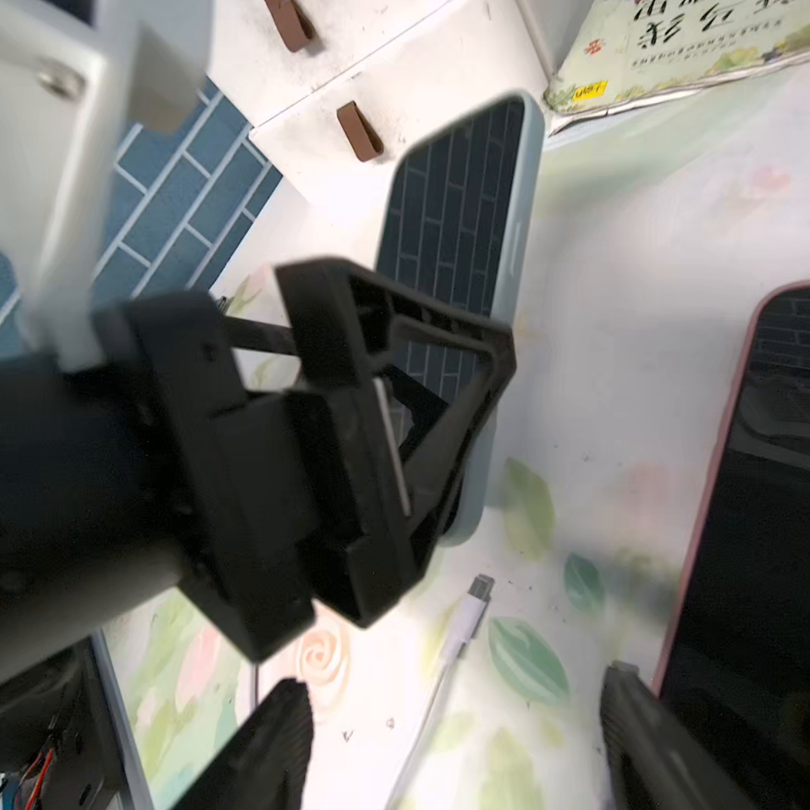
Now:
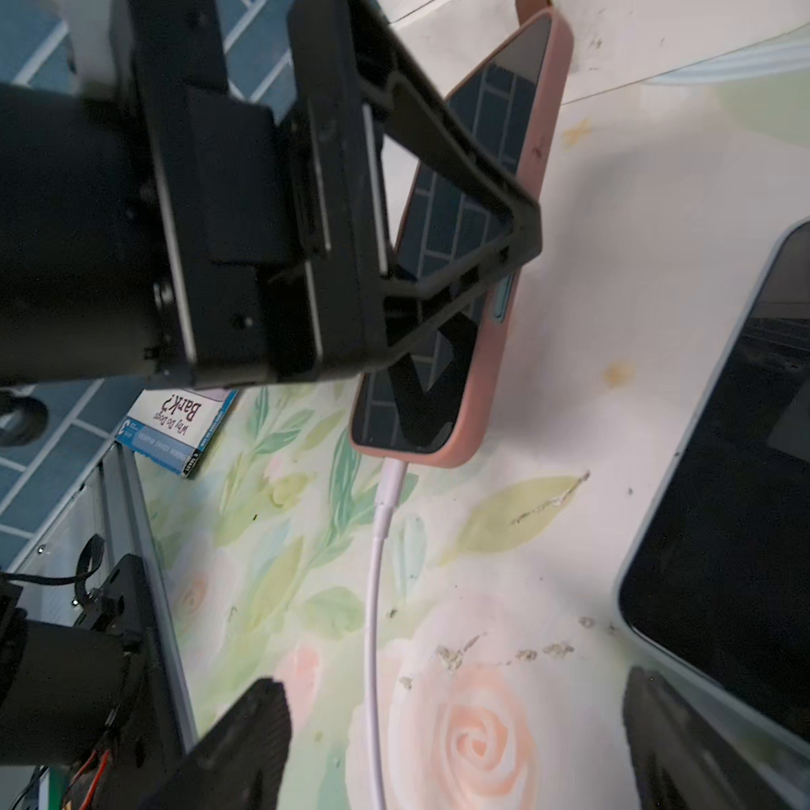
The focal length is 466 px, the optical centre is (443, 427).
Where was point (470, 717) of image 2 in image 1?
[313, 634]
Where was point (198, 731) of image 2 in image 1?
[128, 713]
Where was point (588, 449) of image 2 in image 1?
hidden
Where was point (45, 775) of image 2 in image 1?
[2, 791]
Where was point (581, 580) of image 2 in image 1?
hidden
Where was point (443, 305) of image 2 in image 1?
moved
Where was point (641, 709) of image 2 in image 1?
on the gripper
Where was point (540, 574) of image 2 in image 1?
hidden
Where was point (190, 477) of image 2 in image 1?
hidden
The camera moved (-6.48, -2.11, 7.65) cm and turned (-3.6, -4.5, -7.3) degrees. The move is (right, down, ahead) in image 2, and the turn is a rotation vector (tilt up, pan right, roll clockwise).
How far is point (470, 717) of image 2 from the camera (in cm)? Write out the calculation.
Same point in image 1: (313, 634)
Lens distortion: small, but non-square pixels can throw off triangulation
Estimated depth ≈ 16.0 cm
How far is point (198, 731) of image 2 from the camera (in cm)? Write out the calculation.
Same point in image 1: (128, 713)
Lens distortion: small, but non-square pixels can throw off triangulation
Estimated depth ≈ 23.0 cm
